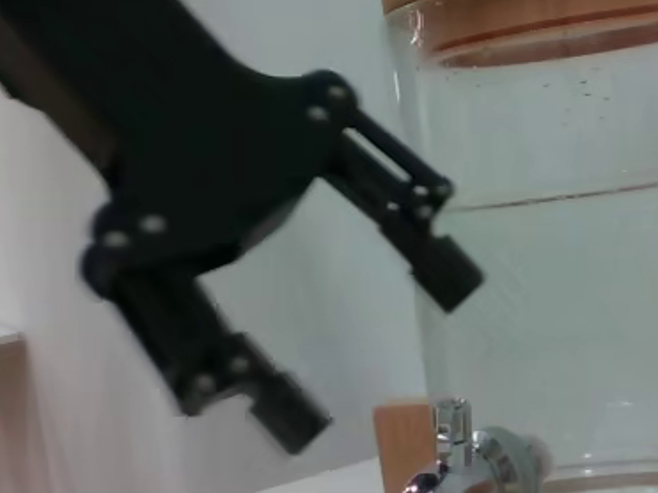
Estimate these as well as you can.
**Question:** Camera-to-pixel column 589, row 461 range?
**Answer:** 38.8 centimeters from the camera.

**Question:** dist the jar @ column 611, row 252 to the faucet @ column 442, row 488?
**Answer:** Best guess: 10.4 centimeters.

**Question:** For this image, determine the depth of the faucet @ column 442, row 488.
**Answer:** Its depth is about 38.6 centimeters.

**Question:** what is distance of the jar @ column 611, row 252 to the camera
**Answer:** Roughly 37.8 centimeters from the viewpoint.

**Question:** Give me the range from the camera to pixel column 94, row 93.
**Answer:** Maybe 29.7 centimeters.

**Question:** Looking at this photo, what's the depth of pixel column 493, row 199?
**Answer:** 39.4 centimeters, roughly.

